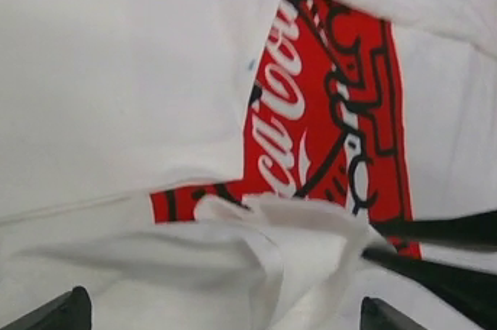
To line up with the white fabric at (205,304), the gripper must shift left.
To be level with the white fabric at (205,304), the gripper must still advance 4 inches.
